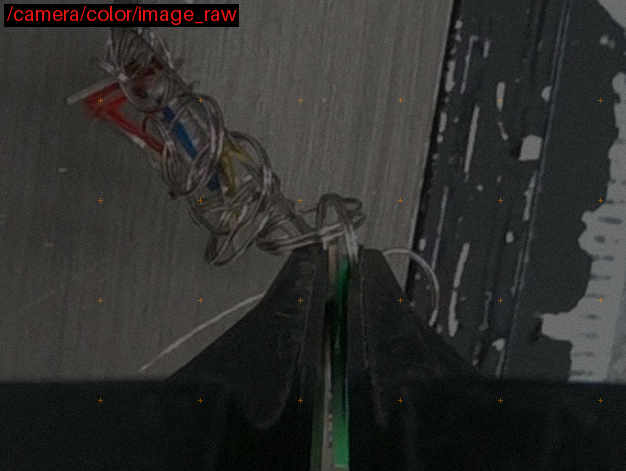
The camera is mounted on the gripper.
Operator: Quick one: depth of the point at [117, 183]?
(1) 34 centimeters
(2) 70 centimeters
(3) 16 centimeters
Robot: 1
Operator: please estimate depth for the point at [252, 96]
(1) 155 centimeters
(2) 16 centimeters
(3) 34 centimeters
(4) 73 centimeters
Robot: 3
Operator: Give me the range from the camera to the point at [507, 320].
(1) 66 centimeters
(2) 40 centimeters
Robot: 2
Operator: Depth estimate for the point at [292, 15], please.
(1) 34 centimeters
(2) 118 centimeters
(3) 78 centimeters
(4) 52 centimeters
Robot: 1
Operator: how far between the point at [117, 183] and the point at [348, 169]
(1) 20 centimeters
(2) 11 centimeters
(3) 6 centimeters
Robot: 2
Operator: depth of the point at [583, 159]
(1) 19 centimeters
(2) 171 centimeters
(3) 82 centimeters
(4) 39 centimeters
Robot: 4
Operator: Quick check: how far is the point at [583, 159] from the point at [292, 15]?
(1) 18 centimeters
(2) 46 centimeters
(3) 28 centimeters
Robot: 1
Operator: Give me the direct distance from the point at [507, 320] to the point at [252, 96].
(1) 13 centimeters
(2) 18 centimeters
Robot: 2
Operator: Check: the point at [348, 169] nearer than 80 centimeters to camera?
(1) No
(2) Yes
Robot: 2
